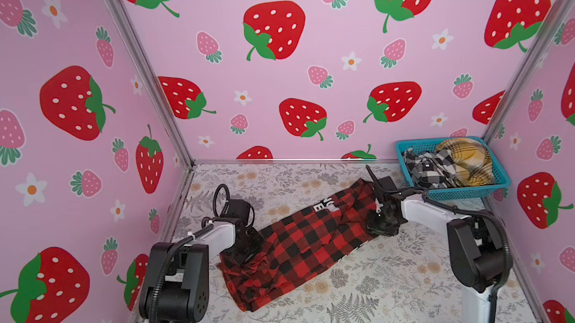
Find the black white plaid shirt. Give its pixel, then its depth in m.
(436, 170), 1.079 m
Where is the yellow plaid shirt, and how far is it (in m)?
(472, 162), 1.090 m
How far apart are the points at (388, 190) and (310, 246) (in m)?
0.31
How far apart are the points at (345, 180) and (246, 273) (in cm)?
51.4
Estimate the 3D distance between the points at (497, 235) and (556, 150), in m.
0.48
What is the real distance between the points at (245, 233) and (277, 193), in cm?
37.7
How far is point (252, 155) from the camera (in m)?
1.26
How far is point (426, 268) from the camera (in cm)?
93.8
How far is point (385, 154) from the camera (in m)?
1.26
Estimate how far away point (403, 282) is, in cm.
90.9
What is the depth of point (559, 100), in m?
0.83
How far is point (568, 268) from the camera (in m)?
0.81
